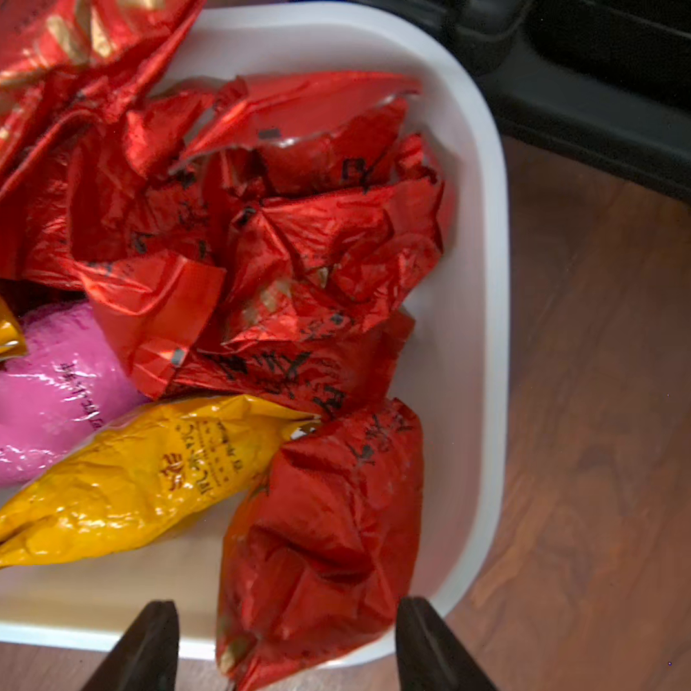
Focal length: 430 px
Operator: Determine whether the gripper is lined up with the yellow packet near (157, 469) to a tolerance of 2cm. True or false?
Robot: False
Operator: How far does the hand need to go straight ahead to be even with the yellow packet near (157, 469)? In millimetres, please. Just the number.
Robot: 46
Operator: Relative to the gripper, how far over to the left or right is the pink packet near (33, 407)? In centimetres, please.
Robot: 9.1 left
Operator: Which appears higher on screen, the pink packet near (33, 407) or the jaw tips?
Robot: The pink packet near (33, 407)
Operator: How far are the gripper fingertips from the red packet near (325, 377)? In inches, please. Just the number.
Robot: 2.5
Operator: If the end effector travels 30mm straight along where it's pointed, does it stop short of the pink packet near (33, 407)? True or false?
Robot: True
